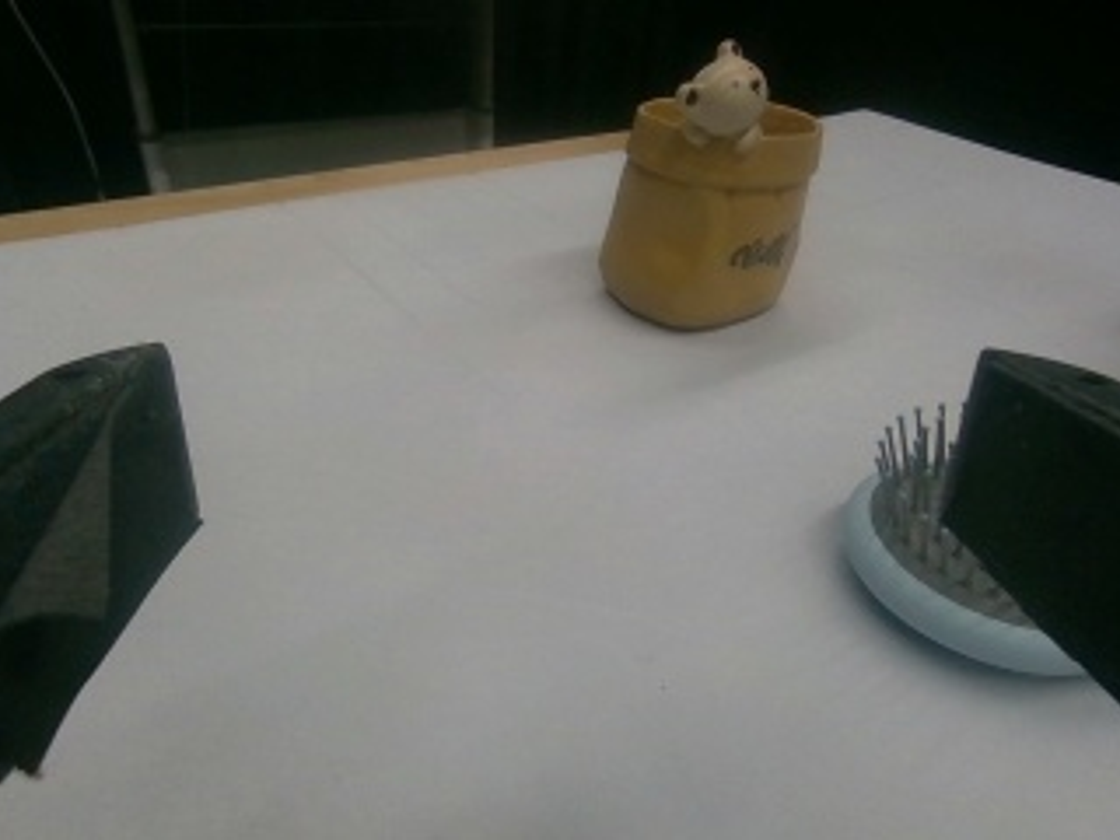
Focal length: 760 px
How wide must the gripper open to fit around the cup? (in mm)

73 millimetres.

